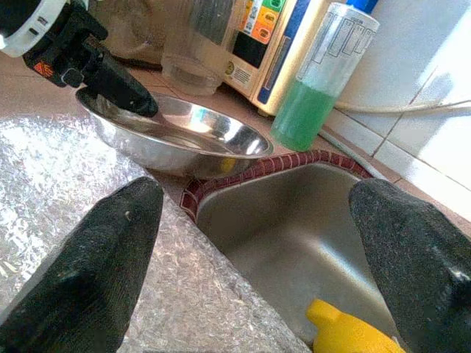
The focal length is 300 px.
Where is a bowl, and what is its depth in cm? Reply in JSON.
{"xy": [192, 140], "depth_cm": 30.3}
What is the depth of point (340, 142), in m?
0.475
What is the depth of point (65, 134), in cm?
20.6
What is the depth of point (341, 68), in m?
0.337
